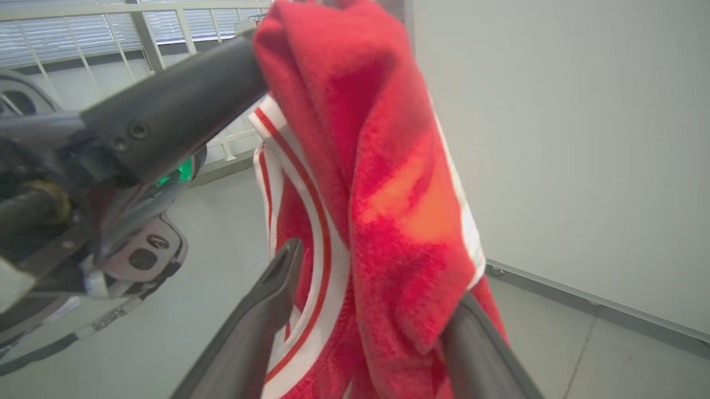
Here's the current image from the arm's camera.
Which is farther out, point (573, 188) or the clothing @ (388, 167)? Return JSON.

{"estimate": "point (573, 188)"}

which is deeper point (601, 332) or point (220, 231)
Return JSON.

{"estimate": "point (220, 231)"}

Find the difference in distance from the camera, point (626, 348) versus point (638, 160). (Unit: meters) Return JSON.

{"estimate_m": 0.116}

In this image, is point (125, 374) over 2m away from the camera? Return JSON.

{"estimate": false}

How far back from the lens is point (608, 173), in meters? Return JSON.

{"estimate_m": 0.510}

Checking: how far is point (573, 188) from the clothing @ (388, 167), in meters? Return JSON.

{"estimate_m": 0.662}

